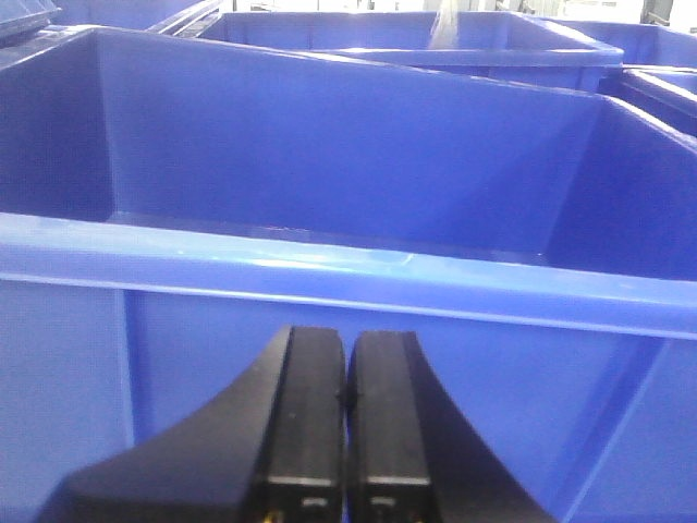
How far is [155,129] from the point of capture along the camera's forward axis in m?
0.482

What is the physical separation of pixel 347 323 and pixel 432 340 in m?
0.034

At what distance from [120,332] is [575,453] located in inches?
8.15

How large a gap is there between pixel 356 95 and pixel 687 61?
70.7 cm

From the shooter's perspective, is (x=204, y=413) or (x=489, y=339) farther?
(x=489, y=339)

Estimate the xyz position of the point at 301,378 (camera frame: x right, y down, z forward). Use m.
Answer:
(-0.006, 0.025, 0.097)

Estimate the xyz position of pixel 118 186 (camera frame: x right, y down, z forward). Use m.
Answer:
(-0.202, -0.047, 0.502)

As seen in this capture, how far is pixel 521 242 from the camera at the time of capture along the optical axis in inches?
21.36

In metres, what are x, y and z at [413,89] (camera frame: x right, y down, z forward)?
(0.069, -0.132, 0.480)

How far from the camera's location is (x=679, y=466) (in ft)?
0.835

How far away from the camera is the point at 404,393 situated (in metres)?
0.092

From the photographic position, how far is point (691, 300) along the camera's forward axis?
0.194 m

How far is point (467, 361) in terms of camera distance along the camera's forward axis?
0.693 feet

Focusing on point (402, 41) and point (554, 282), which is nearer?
point (554, 282)

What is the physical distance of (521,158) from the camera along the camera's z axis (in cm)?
50.8

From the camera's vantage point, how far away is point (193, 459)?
0.220 feet

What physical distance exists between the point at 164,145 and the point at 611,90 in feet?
1.534

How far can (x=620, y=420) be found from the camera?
0.231 metres

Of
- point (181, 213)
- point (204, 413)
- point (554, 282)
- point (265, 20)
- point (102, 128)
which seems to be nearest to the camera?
point (204, 413)

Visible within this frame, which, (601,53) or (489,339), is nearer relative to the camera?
(489,339)

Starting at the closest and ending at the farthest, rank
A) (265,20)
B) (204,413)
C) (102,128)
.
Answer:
1. (204,413)
2. (102,128)
3. (265,20)

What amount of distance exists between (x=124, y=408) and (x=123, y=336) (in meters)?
0.040

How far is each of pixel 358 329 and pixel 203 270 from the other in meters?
0.060
